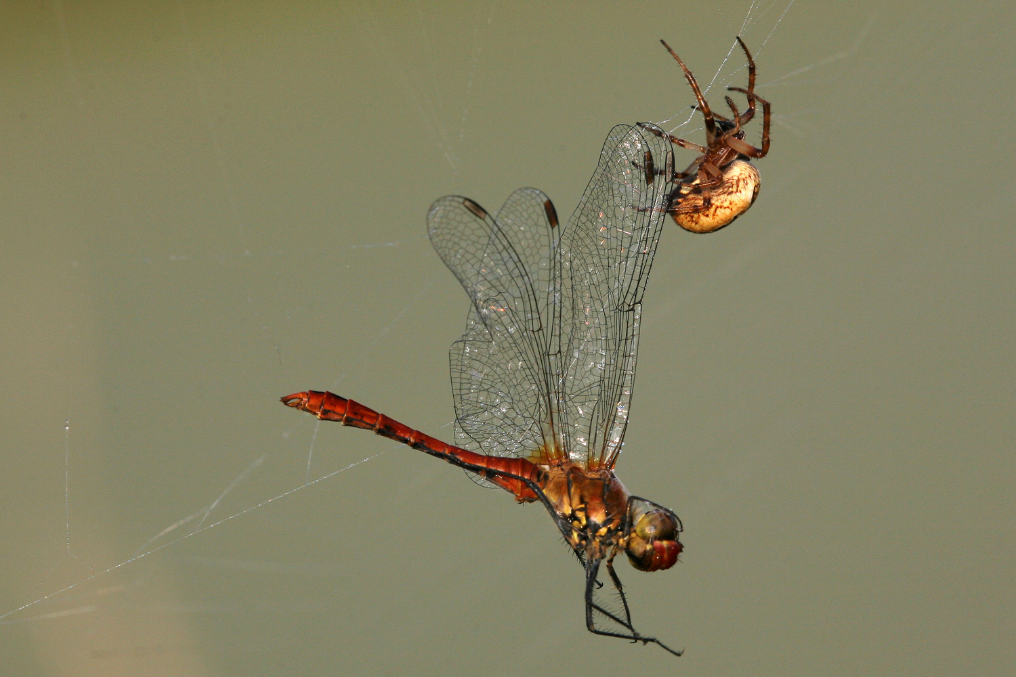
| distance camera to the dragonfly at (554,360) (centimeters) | 7 |
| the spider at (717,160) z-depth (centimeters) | 7 |
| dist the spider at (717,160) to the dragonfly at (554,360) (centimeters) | 2 |
